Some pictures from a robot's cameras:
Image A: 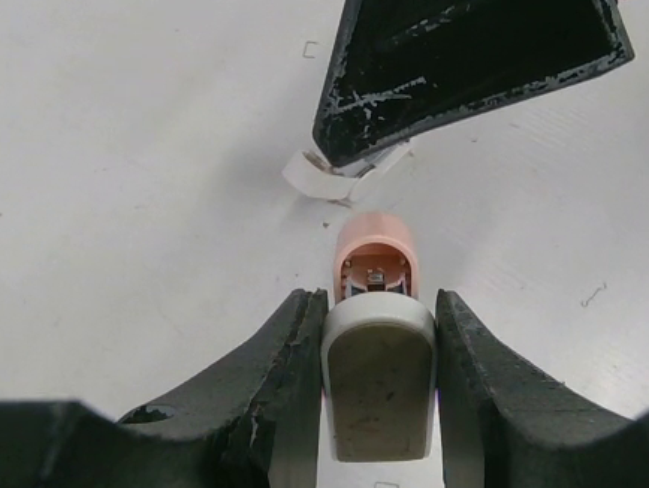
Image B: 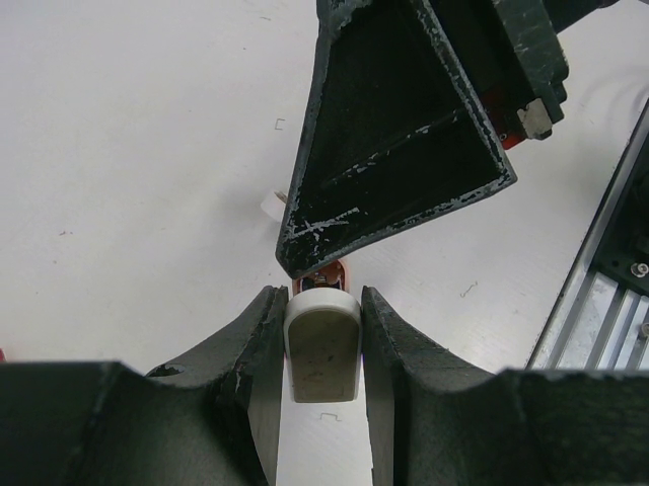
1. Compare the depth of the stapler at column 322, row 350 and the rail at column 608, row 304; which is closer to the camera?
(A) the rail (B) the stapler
(B) the stapler
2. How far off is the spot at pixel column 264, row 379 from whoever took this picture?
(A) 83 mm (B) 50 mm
(A) 83 mm
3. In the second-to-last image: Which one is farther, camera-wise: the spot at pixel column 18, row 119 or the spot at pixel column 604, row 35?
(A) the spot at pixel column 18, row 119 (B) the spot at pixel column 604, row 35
(A) the spot at pixel column 18, row 119
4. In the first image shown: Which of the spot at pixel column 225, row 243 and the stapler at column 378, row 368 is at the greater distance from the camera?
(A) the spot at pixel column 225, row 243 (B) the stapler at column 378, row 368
(A) the spot at pixel column 225, row 243
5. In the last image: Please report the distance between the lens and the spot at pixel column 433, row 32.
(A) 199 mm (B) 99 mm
(B) 99 mm
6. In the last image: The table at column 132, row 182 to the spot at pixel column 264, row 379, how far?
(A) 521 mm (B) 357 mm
(B) 357 mm
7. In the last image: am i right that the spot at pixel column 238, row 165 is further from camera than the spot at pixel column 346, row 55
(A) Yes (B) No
(A) Yes
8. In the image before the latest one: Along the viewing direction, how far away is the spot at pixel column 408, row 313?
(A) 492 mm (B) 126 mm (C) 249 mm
(B) 126 mm
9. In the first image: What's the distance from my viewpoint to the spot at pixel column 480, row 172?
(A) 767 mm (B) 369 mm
(B) 369 mm
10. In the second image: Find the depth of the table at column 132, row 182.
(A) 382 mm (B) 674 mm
(A) 382 mm
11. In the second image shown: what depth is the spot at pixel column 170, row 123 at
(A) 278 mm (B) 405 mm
(B) 405 mm
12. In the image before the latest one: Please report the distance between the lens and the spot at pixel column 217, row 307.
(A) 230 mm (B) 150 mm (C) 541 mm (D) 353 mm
(D) 353 mm
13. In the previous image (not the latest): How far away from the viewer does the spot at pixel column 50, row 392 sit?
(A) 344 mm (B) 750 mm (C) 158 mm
(A) 344 mm
